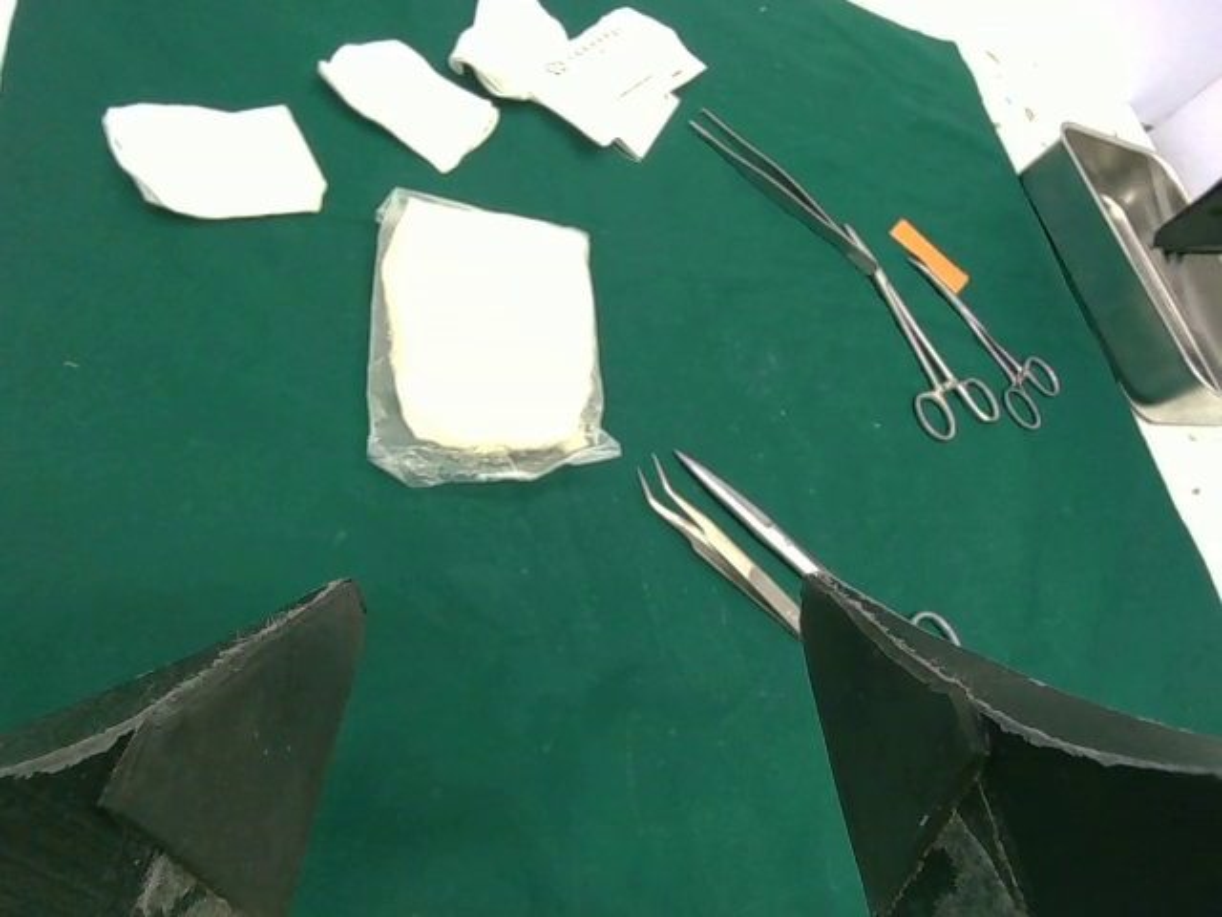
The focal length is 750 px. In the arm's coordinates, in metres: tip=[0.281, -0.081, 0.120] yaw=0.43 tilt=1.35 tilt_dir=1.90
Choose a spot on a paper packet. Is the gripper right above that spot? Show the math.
Paper packet: at (611, 67)
Spot straight below the gripper: (457, 688)
Error right in the image ~ 0.047 m
Error up in the image ~ 0.326 m
Image right, in the arm's axes = (cos(yaw), sin(yaw)) = (cos(0.43), sin(0.43)) = (0.909, 0.417)
Image up, in the arm's axes = (-sin(yaw), cos(yaw)) = (-0.417, 0.909)
Move = error right * image right + error up * image up = 0.047 * (0.909, 0.417) + 0.326 * (-0.417, 0.909) = (-0.093, 0.316) m
Goal = tip + move = (0.281, -0.081) + (-0.093, 0.316) = (0.188, 0.235) m
Distance to move = sqrt((-0.093)**2 + 0.316**2) = 0.329 m
Lined up (within 0.02 m)? 0.329 >= 0.02, so no
